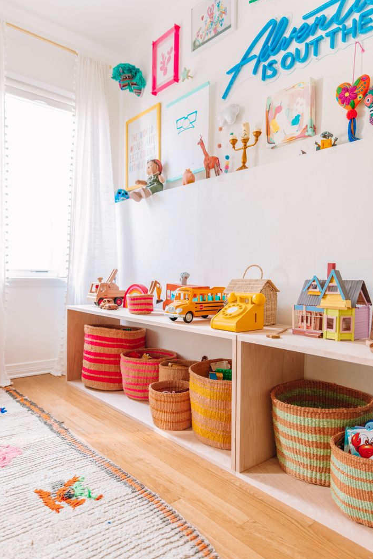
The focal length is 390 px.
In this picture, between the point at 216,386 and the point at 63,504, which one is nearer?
the point at 63,504

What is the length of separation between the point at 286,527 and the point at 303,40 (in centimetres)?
184

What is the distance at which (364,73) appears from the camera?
147cm

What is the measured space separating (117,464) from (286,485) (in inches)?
23.3

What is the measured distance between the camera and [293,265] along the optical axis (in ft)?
5.35

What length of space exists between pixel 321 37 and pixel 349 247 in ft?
2.98

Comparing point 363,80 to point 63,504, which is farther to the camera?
point 363,80

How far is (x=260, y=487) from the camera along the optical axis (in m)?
1.24

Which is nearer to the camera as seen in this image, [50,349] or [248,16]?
[248,16]

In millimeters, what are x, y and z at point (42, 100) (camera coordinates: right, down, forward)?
(-994, -1237, 2664)

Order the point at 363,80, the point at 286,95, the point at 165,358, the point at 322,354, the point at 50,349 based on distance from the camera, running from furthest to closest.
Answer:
the point at 50,349 → the point at 165,358 → the point at 286,95 → the point at 363,80 → the point at 322,354

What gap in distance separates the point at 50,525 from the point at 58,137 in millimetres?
2482

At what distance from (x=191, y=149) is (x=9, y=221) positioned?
1.30m

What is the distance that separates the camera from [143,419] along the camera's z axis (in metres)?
1.78

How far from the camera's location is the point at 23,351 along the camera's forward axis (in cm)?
260

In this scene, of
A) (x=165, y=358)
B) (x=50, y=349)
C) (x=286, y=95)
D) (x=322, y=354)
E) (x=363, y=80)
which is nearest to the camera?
(x=322, y=354)

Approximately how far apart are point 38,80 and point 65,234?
1050 millimetres

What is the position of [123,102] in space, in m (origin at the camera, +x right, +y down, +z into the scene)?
(-0.49, -1.36, 2.96)

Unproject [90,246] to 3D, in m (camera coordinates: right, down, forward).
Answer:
(-0.68, -0.23, 2.71)

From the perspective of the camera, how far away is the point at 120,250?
278cm

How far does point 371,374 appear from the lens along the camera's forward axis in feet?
4.49

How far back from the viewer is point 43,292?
268 centimetres

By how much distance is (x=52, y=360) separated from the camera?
273 centimetres
